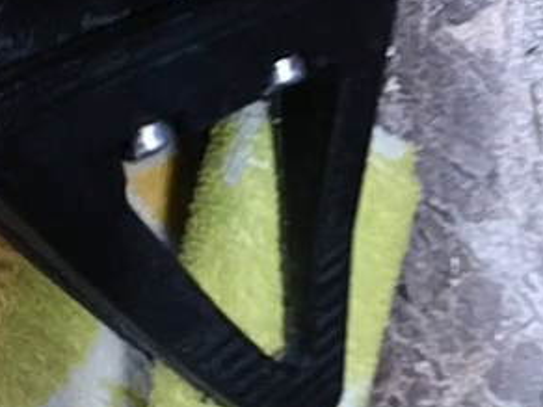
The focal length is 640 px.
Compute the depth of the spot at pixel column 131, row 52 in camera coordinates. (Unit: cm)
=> ~6.7 centimetres
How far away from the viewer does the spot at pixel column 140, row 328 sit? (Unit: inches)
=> ~3.1 inches
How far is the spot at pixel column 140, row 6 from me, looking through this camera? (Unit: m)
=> ~0.066 metres
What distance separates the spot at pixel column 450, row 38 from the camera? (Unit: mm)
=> ~150 millimetres
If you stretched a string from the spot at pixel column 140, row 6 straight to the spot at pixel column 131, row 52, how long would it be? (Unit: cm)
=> ~0.5 centimetres
